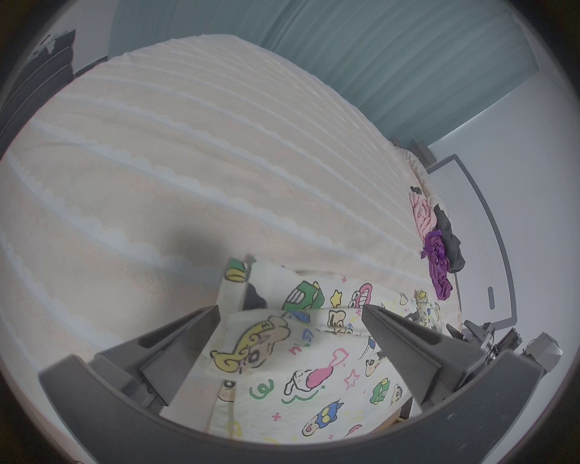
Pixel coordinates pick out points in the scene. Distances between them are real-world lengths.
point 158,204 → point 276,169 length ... 15 cm
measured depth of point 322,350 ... 11 cm
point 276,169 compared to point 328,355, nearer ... Point 328,355
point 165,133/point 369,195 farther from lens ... Point 369,195
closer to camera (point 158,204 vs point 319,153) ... Point 158,204
